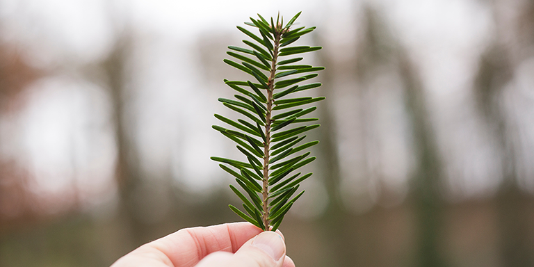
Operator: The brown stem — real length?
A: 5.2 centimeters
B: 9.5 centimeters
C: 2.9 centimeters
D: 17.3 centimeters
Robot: B
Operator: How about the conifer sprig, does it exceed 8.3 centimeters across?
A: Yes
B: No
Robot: B
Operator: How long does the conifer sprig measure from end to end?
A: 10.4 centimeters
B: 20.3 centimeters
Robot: A
